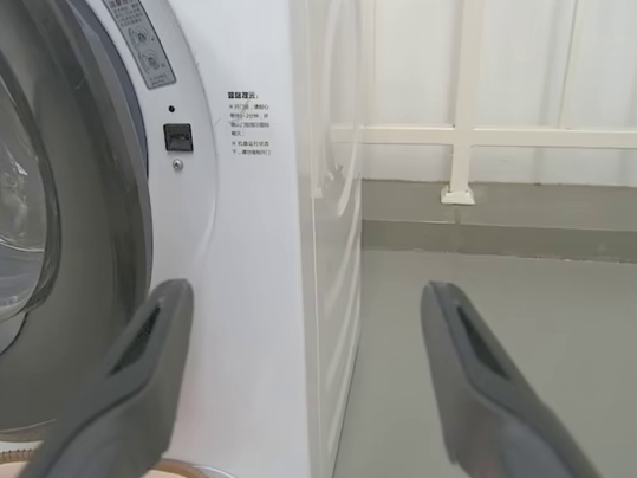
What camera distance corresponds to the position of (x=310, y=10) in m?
0.42

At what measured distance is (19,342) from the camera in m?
0.46

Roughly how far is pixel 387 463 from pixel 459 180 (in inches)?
27.15

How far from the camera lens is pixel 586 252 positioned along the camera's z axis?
1202 mm

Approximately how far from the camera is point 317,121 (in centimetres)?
48.2

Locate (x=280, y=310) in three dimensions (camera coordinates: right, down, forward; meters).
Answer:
(-0.032, 0.058, 0.482)

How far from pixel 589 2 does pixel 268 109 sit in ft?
3.38

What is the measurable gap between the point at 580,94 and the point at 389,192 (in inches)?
17.87

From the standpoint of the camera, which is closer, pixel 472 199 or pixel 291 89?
pixel 291 89

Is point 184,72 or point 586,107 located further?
point 586,107

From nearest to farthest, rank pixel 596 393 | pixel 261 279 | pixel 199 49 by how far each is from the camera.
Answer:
pixel 199 49
pixel 261 279
pixel 596 393

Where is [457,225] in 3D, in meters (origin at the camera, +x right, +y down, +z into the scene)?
(0.283, -0.030, 1.215)

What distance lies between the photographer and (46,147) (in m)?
0.35

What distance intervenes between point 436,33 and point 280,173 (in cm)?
90.4

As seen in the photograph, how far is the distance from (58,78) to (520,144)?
3.534 ft

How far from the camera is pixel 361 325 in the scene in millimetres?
973

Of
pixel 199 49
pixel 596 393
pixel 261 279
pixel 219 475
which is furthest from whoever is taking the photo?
pixel 596 393

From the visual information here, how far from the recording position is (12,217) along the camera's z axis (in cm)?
54.4

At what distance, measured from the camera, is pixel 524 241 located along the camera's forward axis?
3.977 ft

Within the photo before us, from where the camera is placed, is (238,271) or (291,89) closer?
(291,89)

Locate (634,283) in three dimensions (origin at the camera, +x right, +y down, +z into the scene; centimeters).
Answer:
(58.0, 8.0, 111.0)

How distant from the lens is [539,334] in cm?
98.3

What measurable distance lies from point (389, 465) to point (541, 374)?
0.30 m
